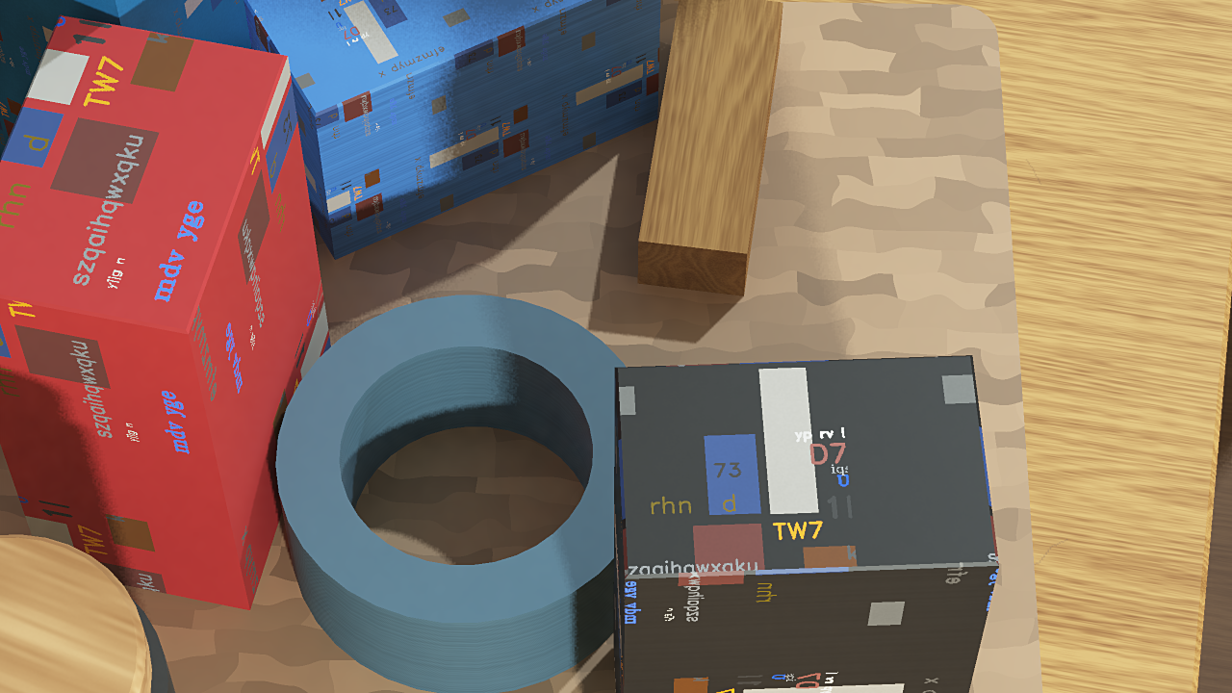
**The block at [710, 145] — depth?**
approx. 0.96 meters

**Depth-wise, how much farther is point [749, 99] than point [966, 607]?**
approx. 0.23 meters

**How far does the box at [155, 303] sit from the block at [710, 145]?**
approx. 0.25 meters

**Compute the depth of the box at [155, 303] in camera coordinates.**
approx. 0.77 meters

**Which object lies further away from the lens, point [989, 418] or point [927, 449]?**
point [989, 418]

